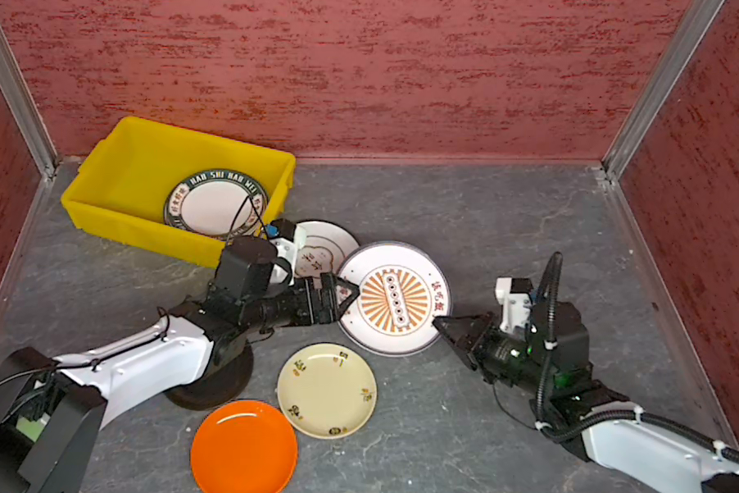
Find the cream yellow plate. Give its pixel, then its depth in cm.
(326, 390), 91.7 cm
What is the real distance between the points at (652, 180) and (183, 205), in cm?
91.5
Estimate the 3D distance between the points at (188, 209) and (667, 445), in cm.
82.9
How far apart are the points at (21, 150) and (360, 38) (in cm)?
71.4
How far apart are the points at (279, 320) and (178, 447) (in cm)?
26.9
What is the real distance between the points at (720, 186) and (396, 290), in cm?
57.4
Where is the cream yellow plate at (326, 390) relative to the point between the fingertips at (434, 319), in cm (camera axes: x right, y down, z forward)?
-15.9, 11.5, 3.6
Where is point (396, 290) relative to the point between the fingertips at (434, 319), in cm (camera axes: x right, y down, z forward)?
-5.3, -4.0, 2.5
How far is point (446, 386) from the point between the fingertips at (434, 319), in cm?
12.9
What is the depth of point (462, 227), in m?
1.146
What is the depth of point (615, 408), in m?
0.626
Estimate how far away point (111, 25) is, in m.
1.034
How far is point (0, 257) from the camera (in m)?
1.117
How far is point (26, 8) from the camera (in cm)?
101.5
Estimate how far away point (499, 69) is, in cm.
111.3
